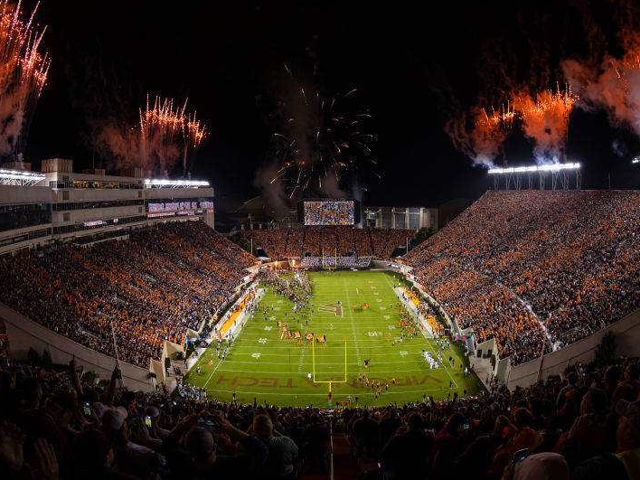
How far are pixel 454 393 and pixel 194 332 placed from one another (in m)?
18.3

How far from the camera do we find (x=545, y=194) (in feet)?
182

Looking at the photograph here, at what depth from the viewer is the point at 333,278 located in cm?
5801

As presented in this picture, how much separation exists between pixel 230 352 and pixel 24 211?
17840 millimetres

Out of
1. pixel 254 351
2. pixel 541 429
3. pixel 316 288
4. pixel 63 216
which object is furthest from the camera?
pixel 316 288

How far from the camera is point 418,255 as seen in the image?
59.8 metres

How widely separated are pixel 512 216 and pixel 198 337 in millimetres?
40708

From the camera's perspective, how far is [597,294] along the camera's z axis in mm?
26931

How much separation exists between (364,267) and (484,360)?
124 feet

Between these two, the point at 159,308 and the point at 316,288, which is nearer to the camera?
the point at 159,308

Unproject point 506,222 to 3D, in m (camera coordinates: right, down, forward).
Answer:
(22.90, -2.12, 53.22)

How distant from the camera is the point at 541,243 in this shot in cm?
4125

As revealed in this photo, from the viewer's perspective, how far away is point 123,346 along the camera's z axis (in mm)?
25481

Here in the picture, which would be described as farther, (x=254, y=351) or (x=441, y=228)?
(x=441, y=228)

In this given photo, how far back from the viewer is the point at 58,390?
7122 mm

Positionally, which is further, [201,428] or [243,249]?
[243,249]

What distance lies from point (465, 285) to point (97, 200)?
1424 inches

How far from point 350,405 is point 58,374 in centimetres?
1367

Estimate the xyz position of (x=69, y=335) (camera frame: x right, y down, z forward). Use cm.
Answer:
(-1319, 502, 2401)

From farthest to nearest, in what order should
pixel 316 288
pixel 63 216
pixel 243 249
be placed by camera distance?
pixel 243 249 > pixel 316 288 > pixel 63 216

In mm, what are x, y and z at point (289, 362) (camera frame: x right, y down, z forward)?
(-1981, 8123, 30010)

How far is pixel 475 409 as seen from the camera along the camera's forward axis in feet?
48.3

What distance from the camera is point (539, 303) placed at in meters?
30.0
